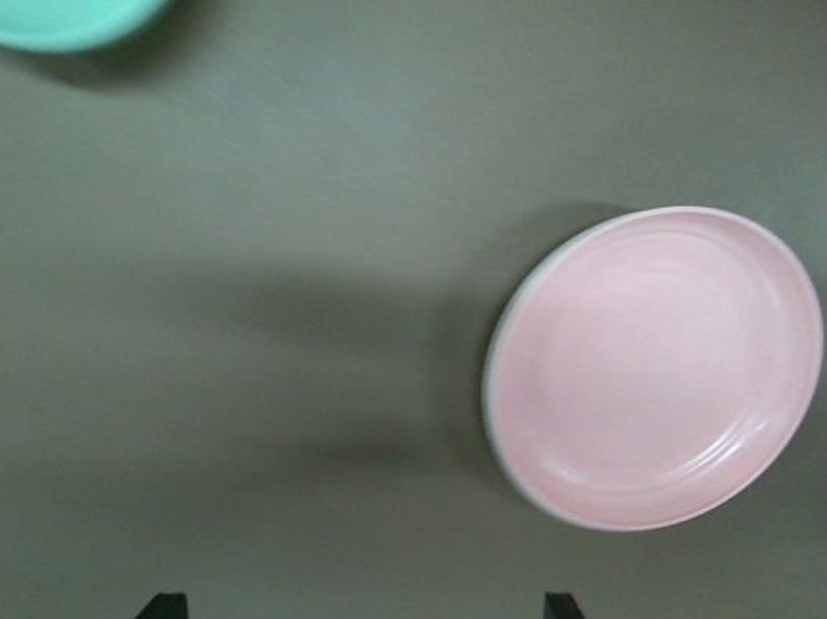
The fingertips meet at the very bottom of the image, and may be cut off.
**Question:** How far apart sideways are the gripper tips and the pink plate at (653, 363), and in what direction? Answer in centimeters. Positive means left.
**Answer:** -16.2

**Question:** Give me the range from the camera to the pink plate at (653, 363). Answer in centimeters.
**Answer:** 36.6

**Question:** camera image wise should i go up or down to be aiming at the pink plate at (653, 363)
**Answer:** up

